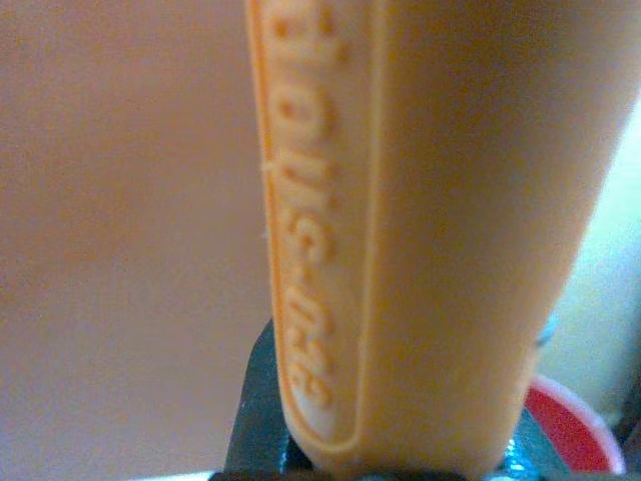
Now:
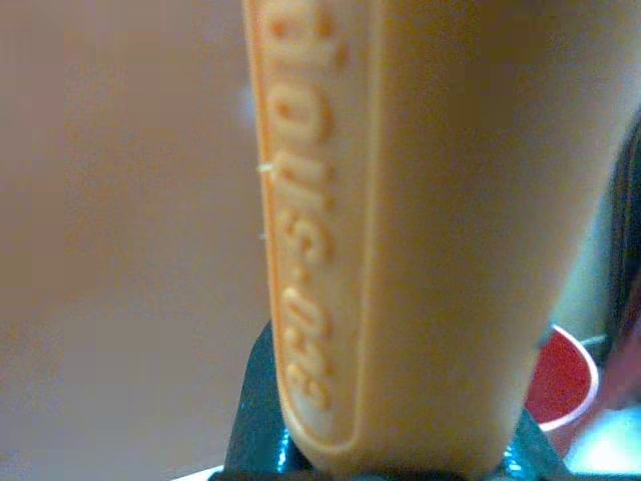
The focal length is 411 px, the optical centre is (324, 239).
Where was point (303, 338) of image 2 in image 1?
moved
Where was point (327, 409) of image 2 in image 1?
moved
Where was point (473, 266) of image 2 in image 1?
moved
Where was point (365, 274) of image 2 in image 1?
moved
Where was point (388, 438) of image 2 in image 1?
moved
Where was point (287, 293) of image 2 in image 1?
moved
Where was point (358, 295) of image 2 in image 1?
moved
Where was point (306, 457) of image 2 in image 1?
moved
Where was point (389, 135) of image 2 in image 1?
moved
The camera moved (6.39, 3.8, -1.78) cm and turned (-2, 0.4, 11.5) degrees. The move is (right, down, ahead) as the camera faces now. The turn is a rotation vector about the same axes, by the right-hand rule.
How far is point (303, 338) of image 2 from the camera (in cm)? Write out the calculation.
In image 1: it moved, so can't triangulate
Depth by eye ≈ 6.4 cm
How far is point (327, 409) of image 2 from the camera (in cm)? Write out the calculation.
In image 1: it moved, so can't triangulate
Depth by eye ≈ 6.4 cm
